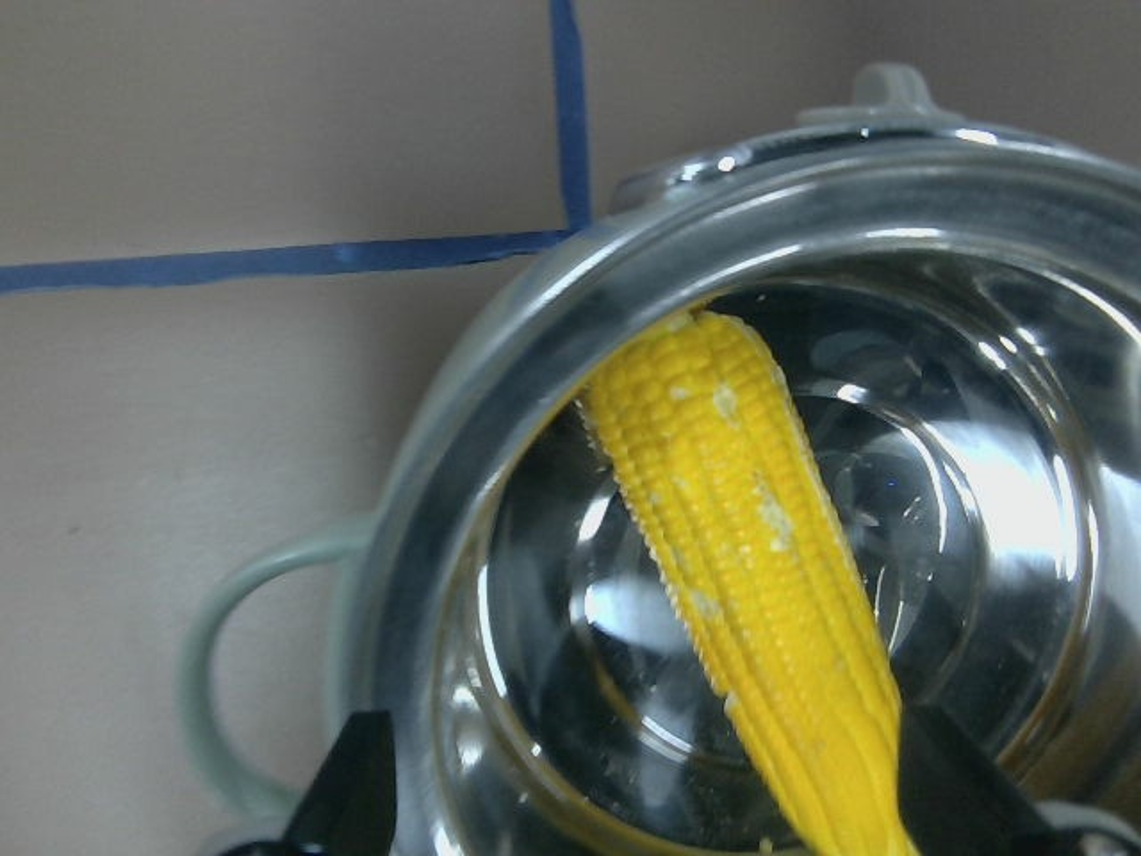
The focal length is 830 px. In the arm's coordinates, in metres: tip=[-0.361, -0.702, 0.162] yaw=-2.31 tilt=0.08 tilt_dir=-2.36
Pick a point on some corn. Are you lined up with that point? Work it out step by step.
Corn: pixel (696, 423)
Spot straight below the gripper: (590, 569)
Error right in the picture ~ 0.026 m
Error up in the picture ~ 0.052 m
Picture right, in the arm's axes = (cos(yaw), sin(yaw)) = (cos(-2.31), sin(-2.31)) = (-0.674, -0.739)
Picture up, in the arm's axes = (-sin(yaw), cos(yaw)) = (0.739, -0.674)
Move = error right * picture right + error up * picture up = 0.026 * (-0.674, -0.739) + 0.052 * (0.739, -0.674) = (0.021, -0.054) m
New position = tip + move = (-0.361, -0.702) + (0.021, -0.054) = (-0.340, -0.756) m
Distance to move = sqrt(0.021**2 + (-0.054)**2) = 0.058 m
Lined up (within 0.02 m)? 0.058 >= 0.02, so no
